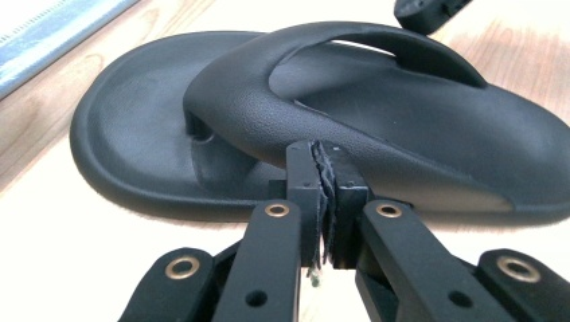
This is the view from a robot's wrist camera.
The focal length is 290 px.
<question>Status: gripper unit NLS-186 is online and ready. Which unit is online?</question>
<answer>The unit online is NLS-186.</answer>
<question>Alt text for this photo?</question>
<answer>A black robot gripper in front of a black flip-flop on a pale wood-grain surface.</answer>
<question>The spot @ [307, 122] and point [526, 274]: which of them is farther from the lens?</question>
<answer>The spot @ [307, 122]</answer>
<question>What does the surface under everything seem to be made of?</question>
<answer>It seems to be made of light-coloured wood or a wood-look material.</answer>
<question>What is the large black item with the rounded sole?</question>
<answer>It is a flip-flop sandal.</answer>
